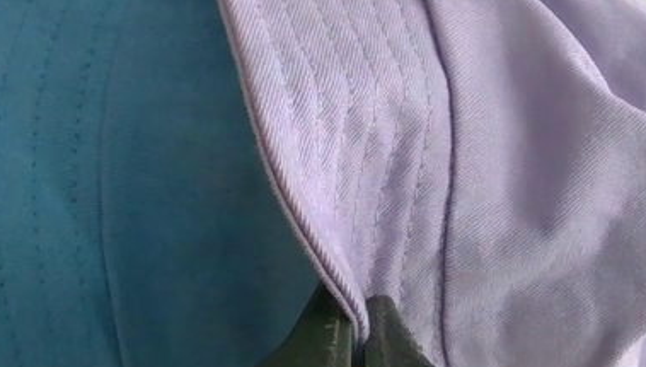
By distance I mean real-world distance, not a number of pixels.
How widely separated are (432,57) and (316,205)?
5.1cm

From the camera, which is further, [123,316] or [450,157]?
[450,157]

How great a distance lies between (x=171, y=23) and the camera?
15.2 centimetres

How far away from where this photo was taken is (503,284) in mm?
165

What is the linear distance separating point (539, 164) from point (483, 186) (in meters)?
0.016

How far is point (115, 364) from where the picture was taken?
14.0cm

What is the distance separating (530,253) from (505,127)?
30mm

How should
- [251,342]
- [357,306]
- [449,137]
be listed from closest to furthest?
[357,306]
[251,342]
[449,137]

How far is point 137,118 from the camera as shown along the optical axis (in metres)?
0.147

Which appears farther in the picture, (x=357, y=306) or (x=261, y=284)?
(x=261, y=284)

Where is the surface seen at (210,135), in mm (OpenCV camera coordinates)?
(-22, -9, 146)

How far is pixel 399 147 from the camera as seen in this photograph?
15.5 centimetres

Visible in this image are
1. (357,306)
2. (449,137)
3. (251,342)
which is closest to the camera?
(357,306)

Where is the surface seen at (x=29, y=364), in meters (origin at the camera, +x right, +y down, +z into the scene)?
(-0.053, 0.033, 0.135)

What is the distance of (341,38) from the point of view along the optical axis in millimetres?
153

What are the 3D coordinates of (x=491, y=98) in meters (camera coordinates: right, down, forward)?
(0.039, -0.020, 0.169)

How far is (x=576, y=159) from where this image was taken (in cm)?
17.1

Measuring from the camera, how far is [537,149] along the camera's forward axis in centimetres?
17.1

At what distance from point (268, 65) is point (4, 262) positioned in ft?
0.197

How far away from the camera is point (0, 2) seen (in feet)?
0.481

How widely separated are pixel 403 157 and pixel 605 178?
0.174 ft

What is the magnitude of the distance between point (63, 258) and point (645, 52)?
0.485 ft

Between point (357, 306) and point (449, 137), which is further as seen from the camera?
point (449, 137)
